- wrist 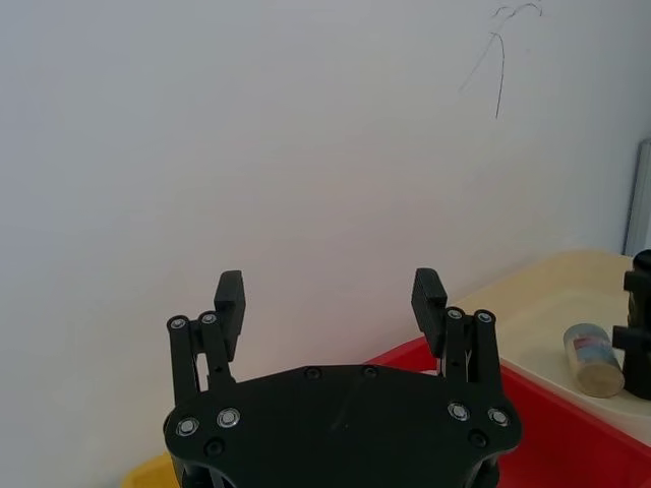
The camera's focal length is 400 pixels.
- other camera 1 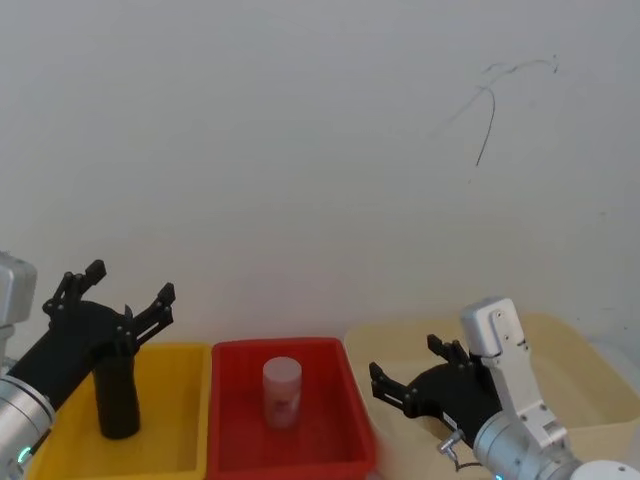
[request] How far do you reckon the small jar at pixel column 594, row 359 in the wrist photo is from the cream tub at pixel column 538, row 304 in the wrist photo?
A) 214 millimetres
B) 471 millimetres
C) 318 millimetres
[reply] A) 214 millimetres
